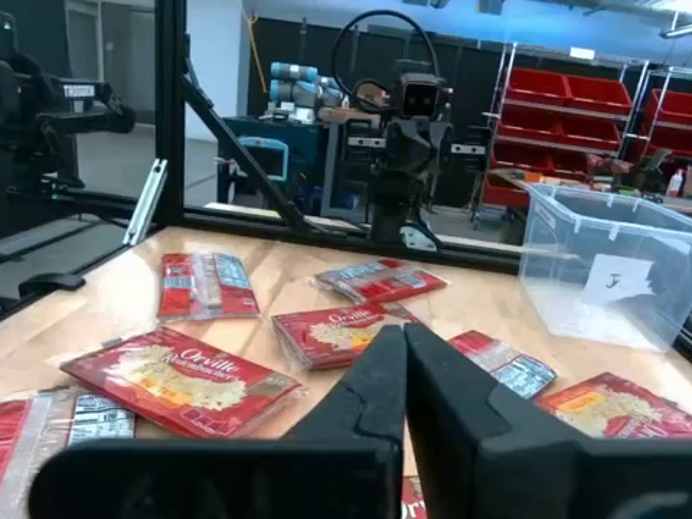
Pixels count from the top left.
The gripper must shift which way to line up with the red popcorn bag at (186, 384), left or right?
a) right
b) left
b)

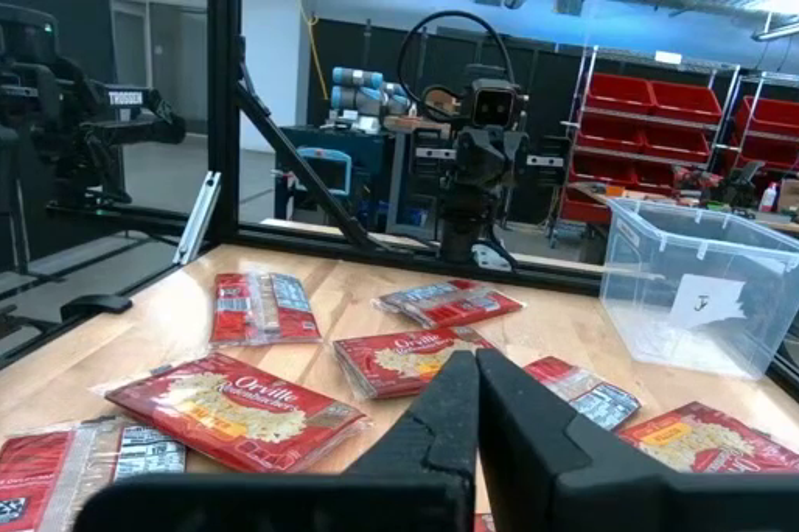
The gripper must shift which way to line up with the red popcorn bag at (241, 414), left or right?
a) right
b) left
b)

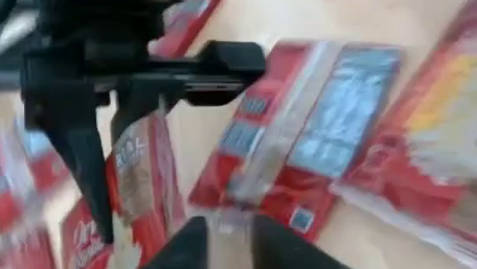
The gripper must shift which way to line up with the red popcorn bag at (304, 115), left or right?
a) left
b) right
b)

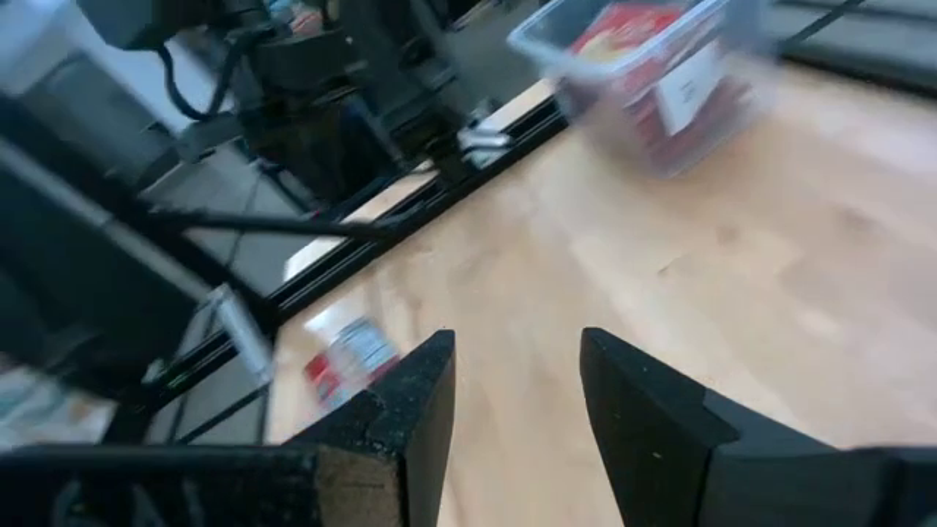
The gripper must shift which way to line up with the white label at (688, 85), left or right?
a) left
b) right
b)

